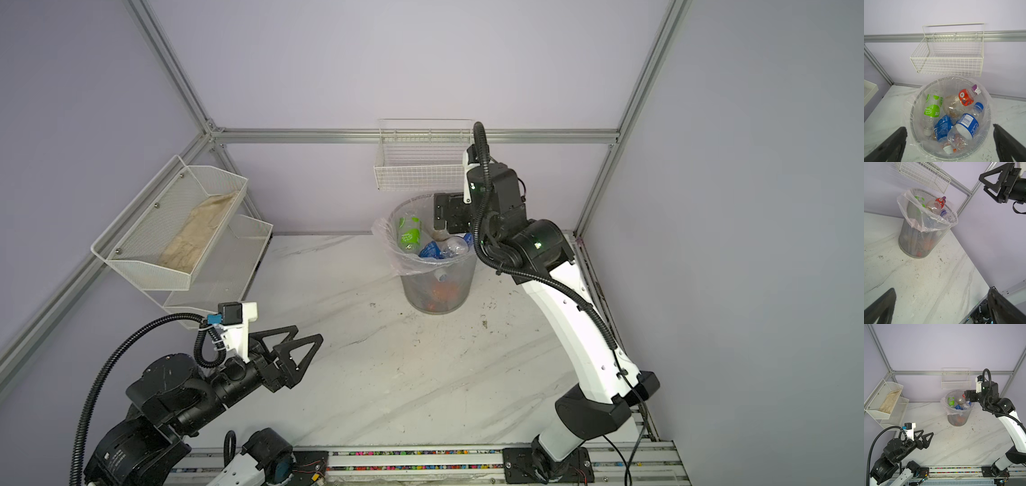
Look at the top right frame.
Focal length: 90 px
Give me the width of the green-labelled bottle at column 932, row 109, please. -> 2.4 in
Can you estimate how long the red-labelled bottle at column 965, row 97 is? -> 3.0 in
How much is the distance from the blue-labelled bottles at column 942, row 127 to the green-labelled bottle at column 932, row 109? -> 2.7 in
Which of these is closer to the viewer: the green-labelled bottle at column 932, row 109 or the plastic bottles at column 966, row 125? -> the plastic bottles
